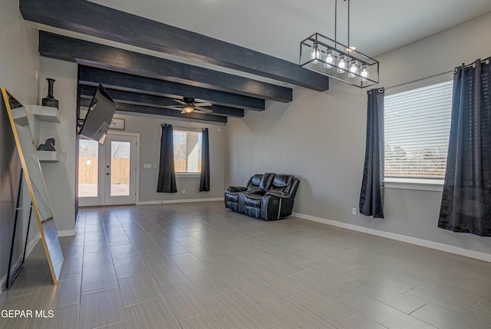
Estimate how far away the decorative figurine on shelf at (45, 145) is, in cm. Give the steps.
Opposite edges: (37, 148), (55, 148)
Physical size: about 26.4 cm
Apparent size = 55 - 37 = 18 px
Focal length: about 250 px
Distance from the camera = focal length * physical size / apparent size = 250 * 26.4 / 18 = 366.7 cm
